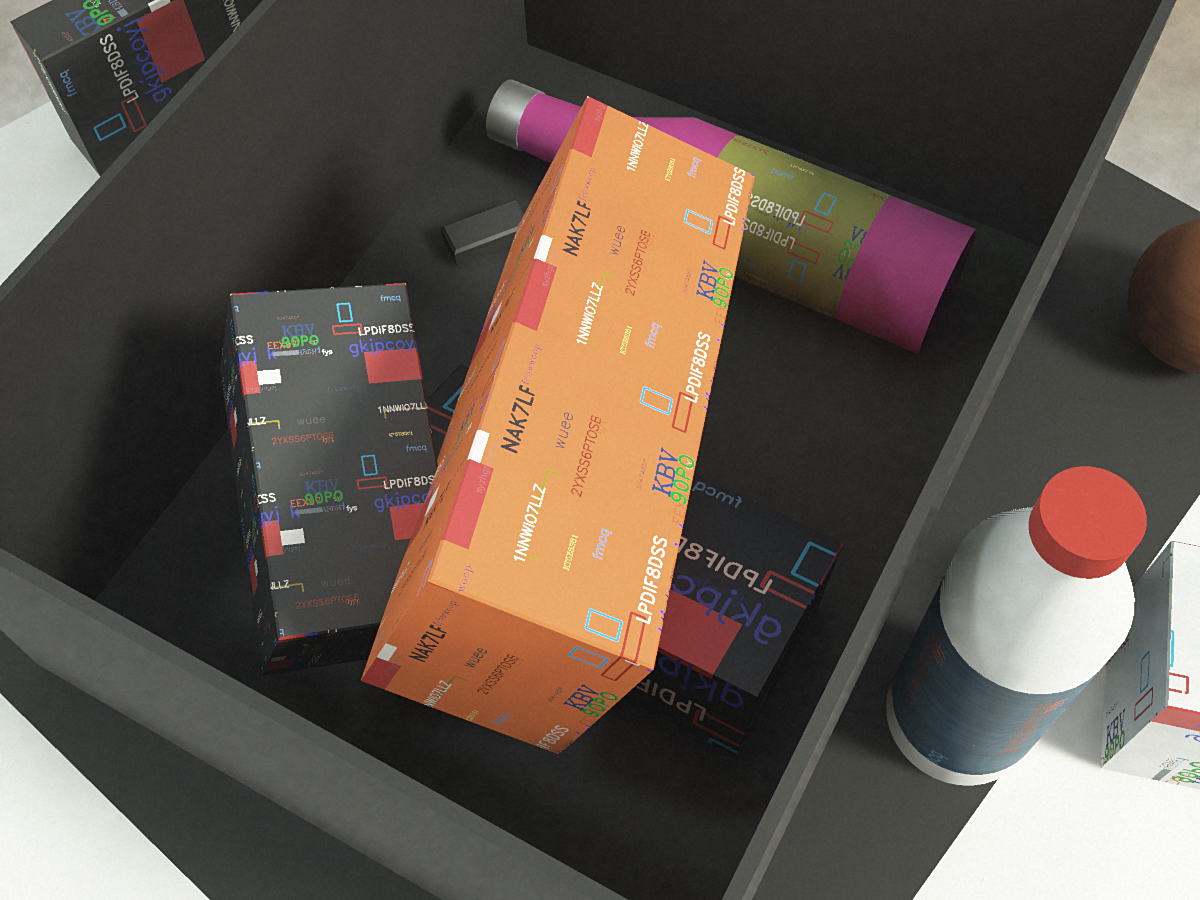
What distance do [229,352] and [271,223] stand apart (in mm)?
108

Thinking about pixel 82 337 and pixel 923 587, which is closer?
pixel 82 337

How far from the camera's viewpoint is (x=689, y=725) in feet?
1.702

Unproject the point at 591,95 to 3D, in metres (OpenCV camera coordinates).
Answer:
(-0.004, -0.184, 0.713)

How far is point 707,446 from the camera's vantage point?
61.1cm

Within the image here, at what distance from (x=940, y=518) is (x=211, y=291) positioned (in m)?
0.321

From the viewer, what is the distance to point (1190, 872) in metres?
0.522

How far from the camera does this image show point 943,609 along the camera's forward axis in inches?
17.90

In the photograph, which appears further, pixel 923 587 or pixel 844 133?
pixel 844 133

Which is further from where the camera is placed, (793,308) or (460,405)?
(793,308)

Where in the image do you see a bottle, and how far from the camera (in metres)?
(797, 224), 0.601 metres

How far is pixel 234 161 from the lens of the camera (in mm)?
536

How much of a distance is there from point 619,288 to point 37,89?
5.484 feet

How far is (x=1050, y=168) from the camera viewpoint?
0.619 m

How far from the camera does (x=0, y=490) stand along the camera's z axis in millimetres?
492

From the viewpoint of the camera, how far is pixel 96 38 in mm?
635

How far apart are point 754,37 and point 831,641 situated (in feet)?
0.933

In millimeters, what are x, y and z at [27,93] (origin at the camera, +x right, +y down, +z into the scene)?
(-776, -483, 1867)
